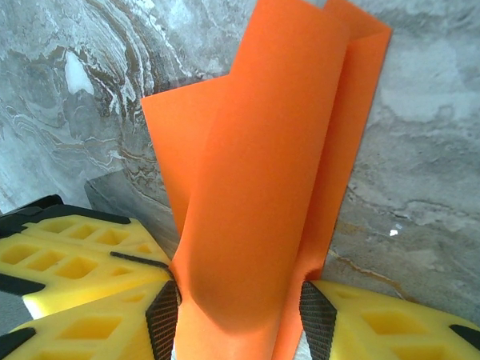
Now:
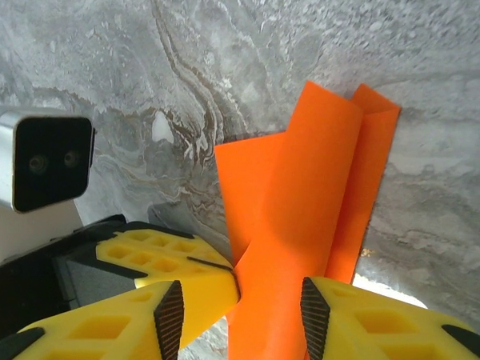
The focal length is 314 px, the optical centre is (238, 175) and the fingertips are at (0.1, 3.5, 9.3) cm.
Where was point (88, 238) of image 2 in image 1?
out of view
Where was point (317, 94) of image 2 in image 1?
[279, 1]
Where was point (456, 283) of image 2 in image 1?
[473, 269]
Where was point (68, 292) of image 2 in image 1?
out of view
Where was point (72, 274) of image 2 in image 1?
out of view
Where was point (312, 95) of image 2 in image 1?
[272, 4]
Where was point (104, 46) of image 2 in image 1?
out of view
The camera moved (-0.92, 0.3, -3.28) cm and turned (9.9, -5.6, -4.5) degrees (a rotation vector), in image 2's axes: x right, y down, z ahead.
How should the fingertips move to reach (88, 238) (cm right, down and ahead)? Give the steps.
Match in image 1: out of view, so can't triangulate
Estimated depth ≈ 15.7 cm
Right of the camera = (x - centre x) × depth / focal length = (88 - 238) × 15.7 / 314 = -7.5 cm
Down from the camera = (y - centre y) × depth / focal length = (238 - 175) × 15.7 / 314 = 3.1 cm
From the fingertips = (right, down, depth) - fingertips = (-7.5, 3.1, 15.7) - (0.1, 3.5, 9.3) = (-7.6, -0.4, 6.4) cm
Between the fingers? no
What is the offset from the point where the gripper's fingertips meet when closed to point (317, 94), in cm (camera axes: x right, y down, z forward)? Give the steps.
Match in image 1: (279, 1)
Lens distortion: small
With the camera's turn undone = (279, 1) rotated by (-9.9, 5.6, 4.5) degrees = (317, 68)
Shift in y = 68 - 94 = -26 px
Pixels from centre = 68 - 175 = -107 px
Depth = (focal length × move down - pixels from centre × move ahead) / shift = (314 × 0.3 - (-107) × (-3.28)) / (-26) = (94.2 - 350.96) / (-26) = -256.76 / (-26) = 9.9 cm
Right of the camera = (x - centre x) × depth / focal length = (317 - 238) × 9.9 / 314 = 2.5 cm
Down from the camera = (y - centre y) × depth / focal length = (94 - 175) × 9.9 / 314 = -2.6 cm
From the fingertips = (right, down, depth) - fingertips = (2.5, -2.6, 9.9) - (0.1, 3.5, 9.3) = (2.4, -6.1, 0.6) cm
Between the fingers? no
